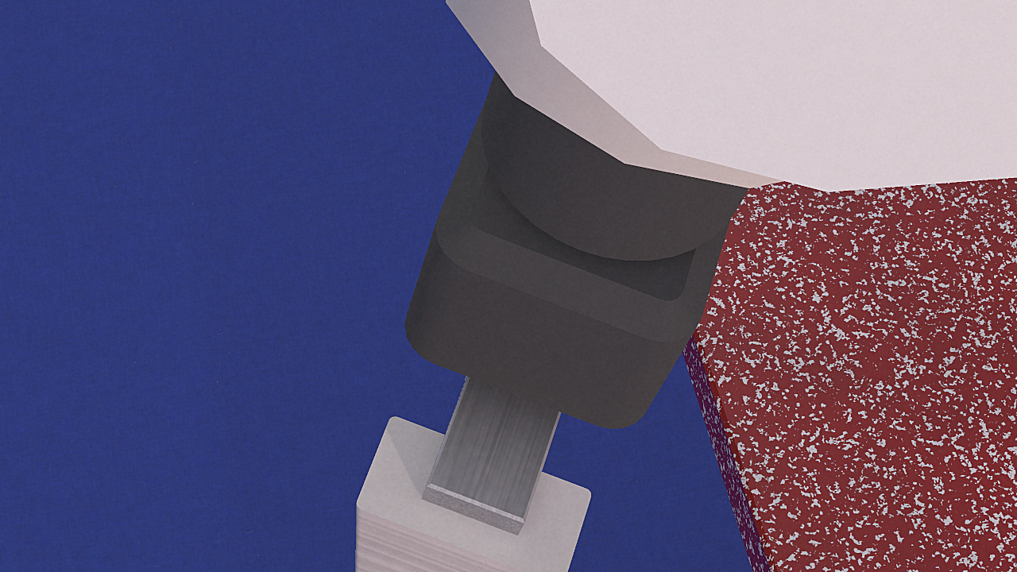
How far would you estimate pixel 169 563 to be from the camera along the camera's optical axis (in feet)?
4.975

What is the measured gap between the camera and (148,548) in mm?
1524

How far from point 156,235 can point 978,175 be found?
62.03 inches

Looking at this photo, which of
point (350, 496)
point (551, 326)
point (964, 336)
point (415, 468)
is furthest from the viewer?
point (350, 496)

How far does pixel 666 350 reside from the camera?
0.274m

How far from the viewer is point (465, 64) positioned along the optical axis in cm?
185.9

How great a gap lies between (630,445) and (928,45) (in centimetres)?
143.2

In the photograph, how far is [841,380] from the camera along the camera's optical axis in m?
0.761

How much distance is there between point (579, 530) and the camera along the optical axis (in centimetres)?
29.6

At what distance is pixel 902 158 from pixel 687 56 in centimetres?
3.1

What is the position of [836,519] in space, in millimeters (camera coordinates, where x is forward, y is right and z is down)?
(722, 132, 94)

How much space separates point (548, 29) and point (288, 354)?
58.81 inches

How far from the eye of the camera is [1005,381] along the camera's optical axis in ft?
2.502

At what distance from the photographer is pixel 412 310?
0.954ft

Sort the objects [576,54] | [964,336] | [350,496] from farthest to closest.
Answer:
[350,496], [964,336], [576,54]

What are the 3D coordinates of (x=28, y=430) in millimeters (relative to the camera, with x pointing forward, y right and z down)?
(1589, -427, 129)

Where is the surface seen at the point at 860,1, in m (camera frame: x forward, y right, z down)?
(0.168, 0.033, -0.027)

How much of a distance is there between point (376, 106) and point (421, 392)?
0.348 meters

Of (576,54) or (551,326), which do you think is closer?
(576,54)

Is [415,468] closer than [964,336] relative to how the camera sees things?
Yes

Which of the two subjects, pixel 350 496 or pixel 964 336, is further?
pixel 350 496

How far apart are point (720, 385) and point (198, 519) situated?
87.6 cm

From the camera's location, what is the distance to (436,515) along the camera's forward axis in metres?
0.292
